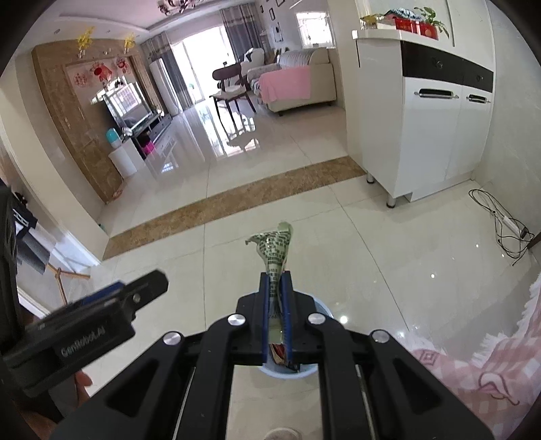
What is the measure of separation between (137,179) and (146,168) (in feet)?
0.772

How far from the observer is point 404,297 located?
0.671m

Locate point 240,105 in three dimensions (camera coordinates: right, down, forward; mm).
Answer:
(-494, -1871, 2810)

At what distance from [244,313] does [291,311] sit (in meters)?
0.021

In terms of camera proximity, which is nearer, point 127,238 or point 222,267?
point 222,267

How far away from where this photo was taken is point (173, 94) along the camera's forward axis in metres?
3.944

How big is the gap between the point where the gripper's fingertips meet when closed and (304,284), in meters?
0.731

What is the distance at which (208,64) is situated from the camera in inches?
150.27

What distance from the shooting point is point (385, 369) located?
0.048 m

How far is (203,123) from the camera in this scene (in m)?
2.882

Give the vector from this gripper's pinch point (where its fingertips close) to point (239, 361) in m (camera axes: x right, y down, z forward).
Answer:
(-0.013, 0.013, -0.065)

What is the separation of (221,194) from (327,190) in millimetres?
696

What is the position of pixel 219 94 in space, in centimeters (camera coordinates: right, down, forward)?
(-70.3, -175.6, 230.4)

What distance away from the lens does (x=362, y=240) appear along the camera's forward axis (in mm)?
890

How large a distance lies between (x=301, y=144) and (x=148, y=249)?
4.593ft

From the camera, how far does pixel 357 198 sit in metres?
1.069

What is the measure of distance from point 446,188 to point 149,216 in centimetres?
213.2

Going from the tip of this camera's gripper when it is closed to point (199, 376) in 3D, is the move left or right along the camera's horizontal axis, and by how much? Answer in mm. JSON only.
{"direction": "left", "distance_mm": 23}

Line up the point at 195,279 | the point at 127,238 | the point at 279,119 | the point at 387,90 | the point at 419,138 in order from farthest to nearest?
the point at 279,119 → the point at 127,238 → the point at 195,279 → the point at 419,138 → the point at 387,90

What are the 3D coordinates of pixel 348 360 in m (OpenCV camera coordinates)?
(0.024, 0.043, 0.054)

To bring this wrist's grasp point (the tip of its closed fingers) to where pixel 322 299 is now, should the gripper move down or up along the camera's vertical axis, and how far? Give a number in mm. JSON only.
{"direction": "down", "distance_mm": 245}

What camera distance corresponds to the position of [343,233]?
0.942 metres

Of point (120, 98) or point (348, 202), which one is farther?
point (120, 98)

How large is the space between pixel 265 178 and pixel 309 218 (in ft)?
1.647

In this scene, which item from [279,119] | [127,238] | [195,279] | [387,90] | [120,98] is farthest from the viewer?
[120,98]

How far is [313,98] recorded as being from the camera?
2.052 meters
